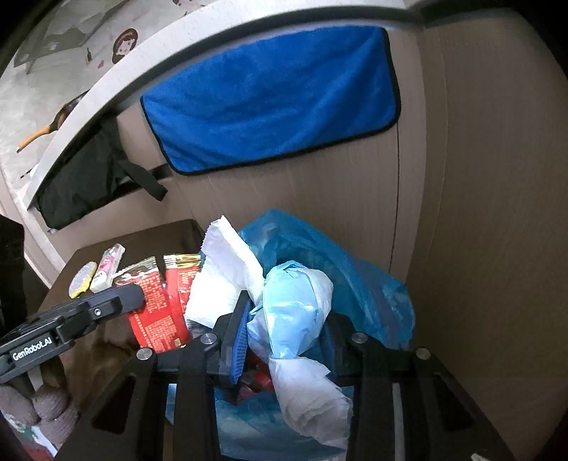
How far is the brown table located at (x=153, y=241) away from the pink packet located at (x=108, y=266) (centimetres)? Round it.
Answer: 11
In this picture, how far from the camera is the pink packet located at (x=108, y=266) (centimetres)? Round it.
Answer: 31
Which has the lower depth value, pixel (x=116, y=331) or the brown table located at (x=153, y=241)?
Answer: pixel (x=116, y=331)
Estimate the distance between the camera and pixel (x=345, y=68). Report lengths in centimetres. Round it.
Answer: 20
What's the camera depth reading for pixel (x=262, y=332) (centimetres)? Round it.
Answer: 9
How far is pixel (x=247, y=63) from where the picture was taken (centimetres)? Round it.
Answer: 20
